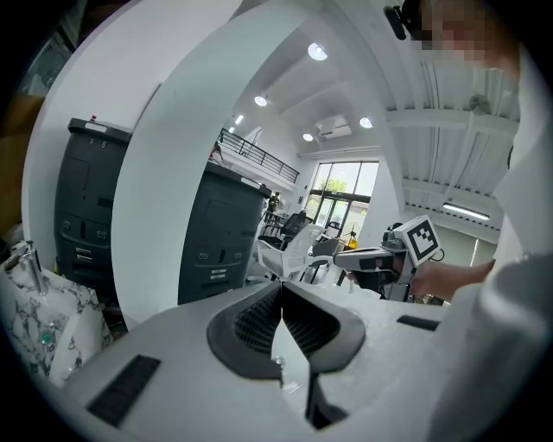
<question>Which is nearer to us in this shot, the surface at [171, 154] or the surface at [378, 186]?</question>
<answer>surface at [171, 154]</answer>
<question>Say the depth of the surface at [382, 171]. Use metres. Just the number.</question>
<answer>3.98</answer>
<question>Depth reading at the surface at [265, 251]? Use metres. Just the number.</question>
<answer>1.24</answer>
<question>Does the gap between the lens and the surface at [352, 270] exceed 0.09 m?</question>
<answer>Yes.</answer>
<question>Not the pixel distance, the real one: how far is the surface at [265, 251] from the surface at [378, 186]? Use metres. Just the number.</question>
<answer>5.00</answer>
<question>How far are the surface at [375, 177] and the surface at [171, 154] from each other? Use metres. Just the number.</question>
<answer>6.17</answer>
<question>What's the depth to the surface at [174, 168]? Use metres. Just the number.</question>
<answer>0.26</answer>
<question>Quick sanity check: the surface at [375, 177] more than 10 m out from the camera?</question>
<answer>No.</answer>
